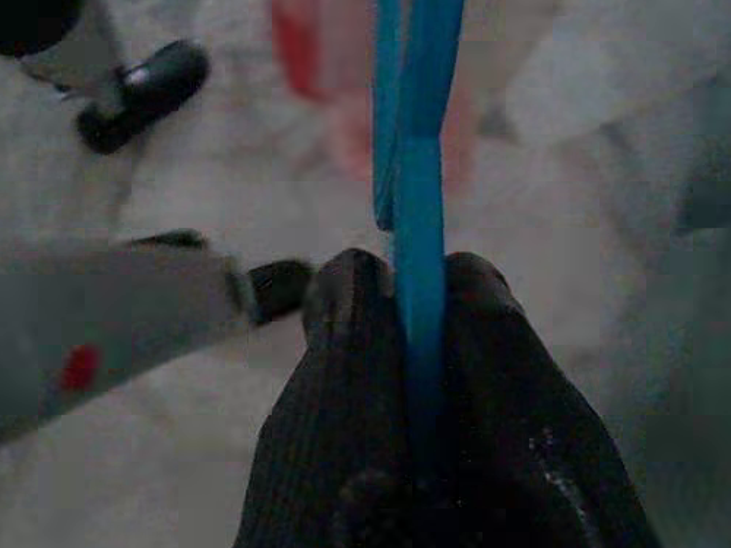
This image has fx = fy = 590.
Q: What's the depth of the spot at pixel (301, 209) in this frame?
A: 70.5 cm
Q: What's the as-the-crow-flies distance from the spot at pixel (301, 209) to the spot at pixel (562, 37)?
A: 38.7 cm
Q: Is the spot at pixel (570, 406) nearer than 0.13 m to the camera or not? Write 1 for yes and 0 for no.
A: 1
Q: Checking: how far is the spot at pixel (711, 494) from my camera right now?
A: 36.7 cm
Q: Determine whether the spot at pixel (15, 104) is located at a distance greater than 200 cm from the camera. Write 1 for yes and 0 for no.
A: 0
